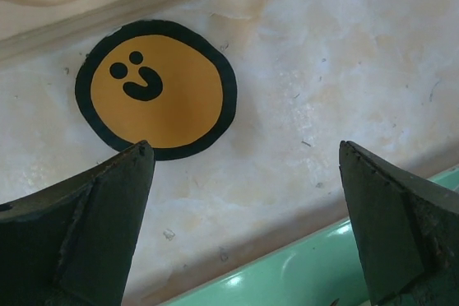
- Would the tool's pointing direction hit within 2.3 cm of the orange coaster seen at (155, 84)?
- No.
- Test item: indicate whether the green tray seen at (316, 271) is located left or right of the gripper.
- Right.
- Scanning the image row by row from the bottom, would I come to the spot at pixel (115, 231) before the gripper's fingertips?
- Yes.
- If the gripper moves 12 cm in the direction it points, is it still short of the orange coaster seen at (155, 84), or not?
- No.
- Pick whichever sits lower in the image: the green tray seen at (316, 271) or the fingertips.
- The green tray seen at (316, 271).
